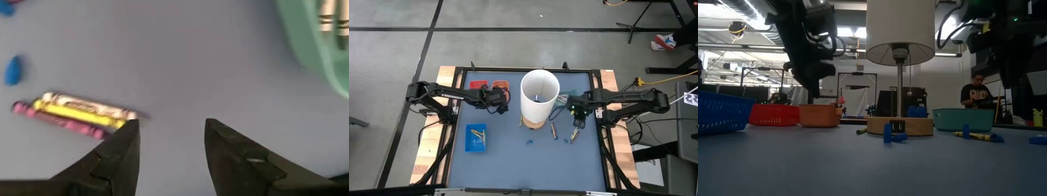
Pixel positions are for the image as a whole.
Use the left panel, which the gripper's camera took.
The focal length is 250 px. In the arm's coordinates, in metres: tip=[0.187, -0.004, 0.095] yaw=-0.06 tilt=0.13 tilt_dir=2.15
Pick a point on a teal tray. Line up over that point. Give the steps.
Teal tray: at (330, 69)
Going straight down, the gripper lands at: (172, 82)
Gap right in the picture ≈ 0.091 m
Gap up in the picture ≈ 0.022 m
Picture right, in the arm's axes = (cos(yaw), sin(yaw)) = (cos(-0.06), sin(-0.06)) = (0.998, -0.060)
Picture up, in the arm's axes = (-sin(yaw), cos(yaw)) = (0.060, 0.998)
Move = gap right × picture right + gap up × picture up = 0.091 × (0.998, -0.060) + 0.022 × (0.060, 0.998) = (0.092, 0.016) m
Goal = tip + move = (0.187, -0.004) + (0.092, 0.016) = (0.279, 0.012) m
Length of the move = √(0.092² + 0.016²) = 0.093 m
Lined up already (within 0.02 m)? 0.093 ≥ 0.02, so no
